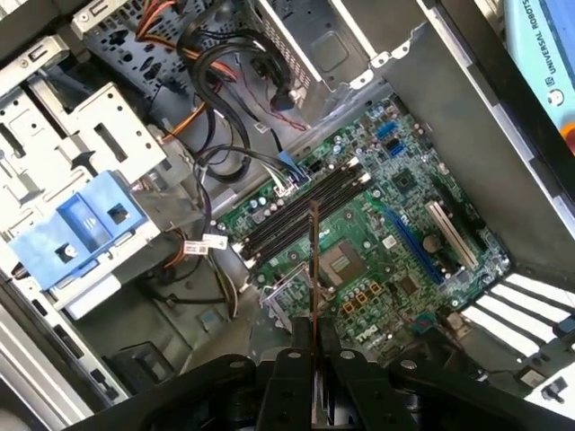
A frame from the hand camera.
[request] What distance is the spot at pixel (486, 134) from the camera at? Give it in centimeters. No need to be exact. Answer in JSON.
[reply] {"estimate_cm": 28}
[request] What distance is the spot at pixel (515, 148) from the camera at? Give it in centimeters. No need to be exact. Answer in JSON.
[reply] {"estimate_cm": 24}
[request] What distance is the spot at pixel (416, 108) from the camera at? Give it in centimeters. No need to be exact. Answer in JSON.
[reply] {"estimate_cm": 36}
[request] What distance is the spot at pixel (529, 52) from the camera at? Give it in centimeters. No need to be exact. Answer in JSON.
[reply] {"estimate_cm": 36}
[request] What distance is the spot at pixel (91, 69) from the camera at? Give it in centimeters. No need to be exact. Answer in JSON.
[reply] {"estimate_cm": 25}
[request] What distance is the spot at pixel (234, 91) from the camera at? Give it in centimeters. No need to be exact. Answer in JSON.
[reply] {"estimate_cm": 37}
